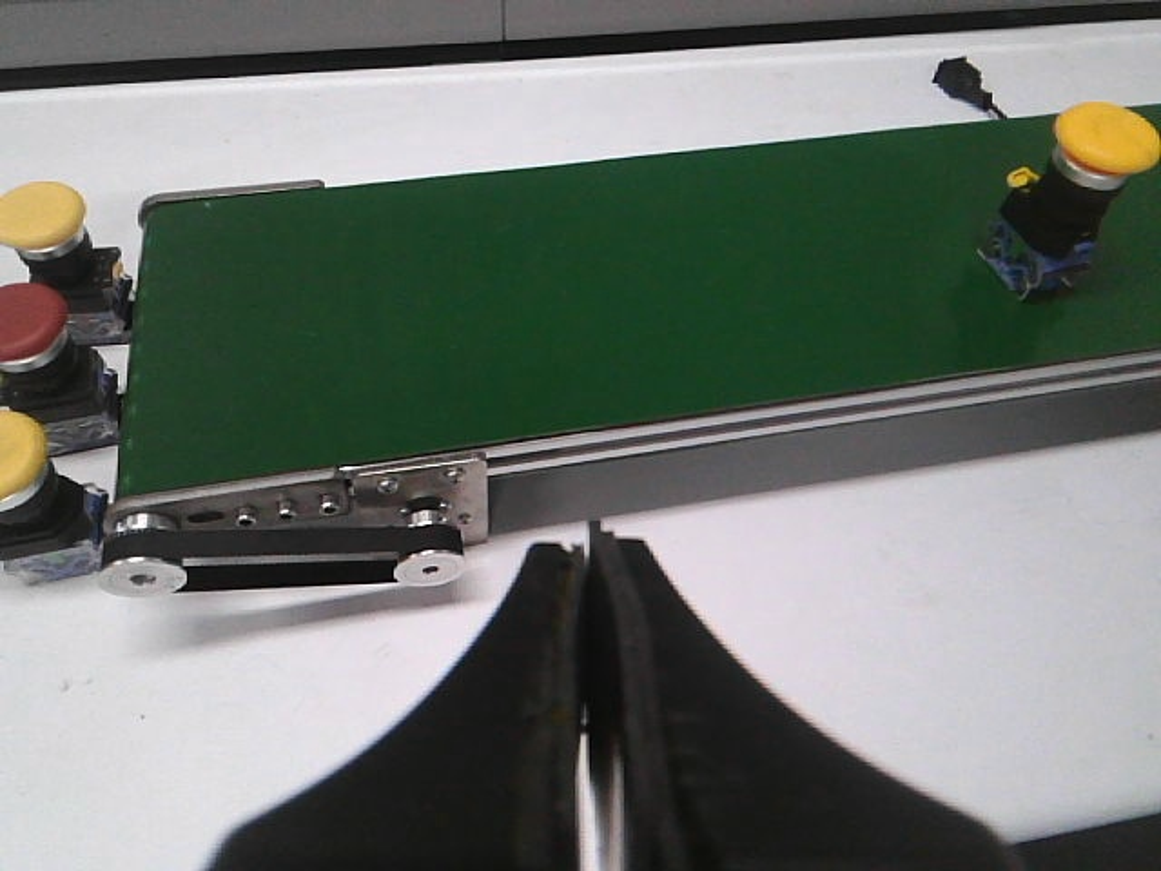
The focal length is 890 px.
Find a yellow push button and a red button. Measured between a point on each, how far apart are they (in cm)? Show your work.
Yellow push button: pixel (22, 436), depth ≈ 31.7 cm
Red button: pixel (33, 313), depth ≈ 34.8 cm
Offset in the image plane ≈ 4.9 cm
Depth offset = 34.8 - 31.7 = 3.1 cm
Total distance = √(offset in the image plane² + depth offset²) = √(4.9² + 3.1²) = 5.8 cm
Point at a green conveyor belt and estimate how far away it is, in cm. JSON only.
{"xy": [401, 318], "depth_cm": 36.3}
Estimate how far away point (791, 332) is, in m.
0.367
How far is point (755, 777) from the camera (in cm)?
6.6
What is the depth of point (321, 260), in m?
0.379
